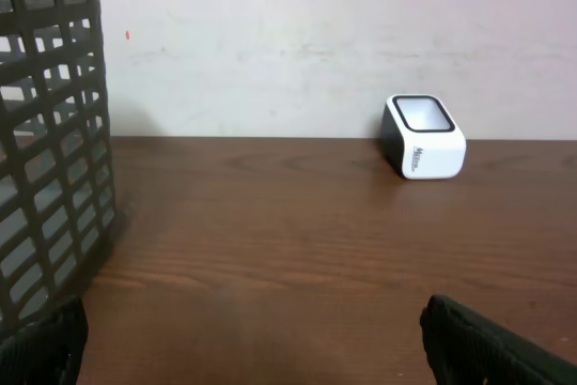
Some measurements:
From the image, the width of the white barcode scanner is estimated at 11.4 cm.
